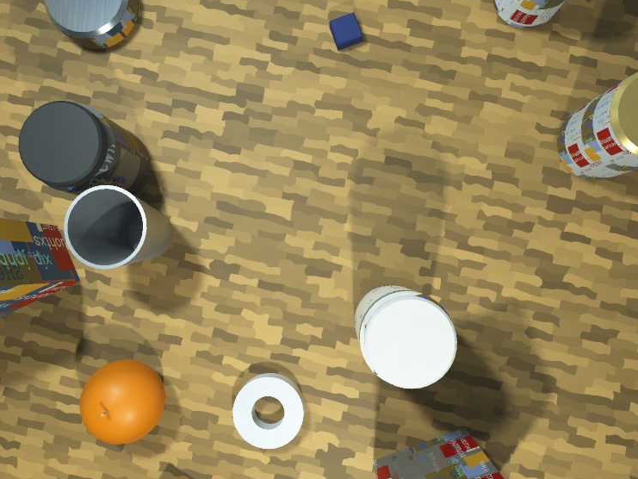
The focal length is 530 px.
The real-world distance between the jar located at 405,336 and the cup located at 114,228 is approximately 30.1 centimeters.
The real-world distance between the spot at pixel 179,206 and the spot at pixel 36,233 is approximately 13.4 centimeters.
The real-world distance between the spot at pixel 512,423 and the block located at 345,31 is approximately 41.9 centimeters.
